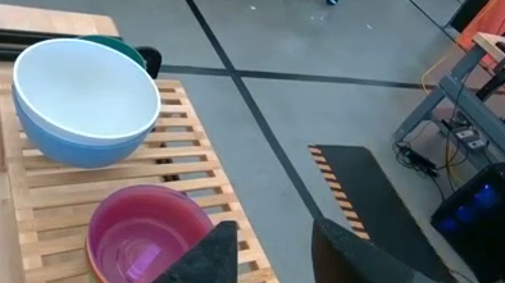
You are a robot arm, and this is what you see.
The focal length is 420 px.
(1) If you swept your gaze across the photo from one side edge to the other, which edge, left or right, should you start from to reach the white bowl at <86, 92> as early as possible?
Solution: left
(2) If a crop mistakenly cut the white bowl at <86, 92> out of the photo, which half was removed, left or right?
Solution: left
